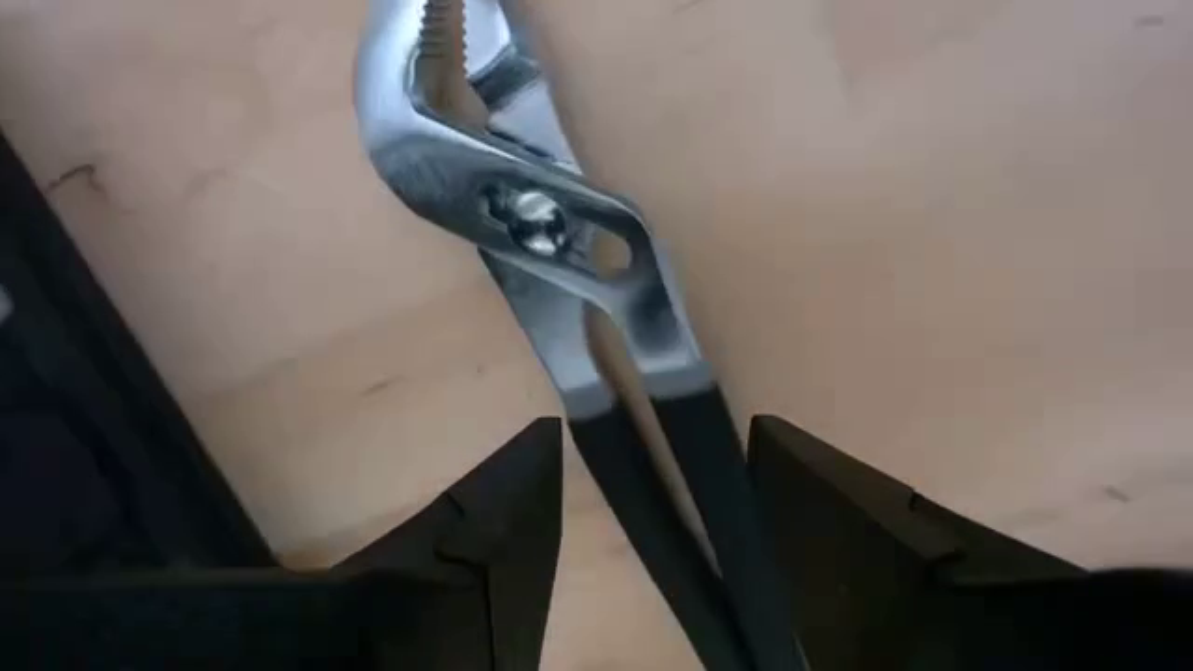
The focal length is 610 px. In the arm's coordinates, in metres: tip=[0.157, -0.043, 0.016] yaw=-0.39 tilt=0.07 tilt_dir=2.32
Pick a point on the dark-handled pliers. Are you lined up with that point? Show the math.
Dark-handled pliers: at (466, 142)
Spot straight below the gripper: (656, 414)
Gap right in the picture ≈ -0.036 m
Gap up in the picture ≈ 0.052 m
Picture right, in the arm's axes = (cos(yaw), sin(yaw)) = (cos(-0.39), sin(-0.39)) = (0.925, -0.380)
Picture up, in the arm's axes = (-sin(yaw), cos(yaw)) = (0.380, 0.925)
Move = gap right × picture right + gap up × picture up = -0.036 × (0.925, -0.380) + 0.052 × (0.380, 0.925) = (-0.014, 0.062) m
New position = tip + move = (0.157, -0.043) + (-0.014, 0.062) = (0.143, 0.019) m
Length of the move = √((-0.014)² + 0.062²) = 0.064 m
Lined up (within 0.02 m)? 0.064 ≥ 0.02, so no
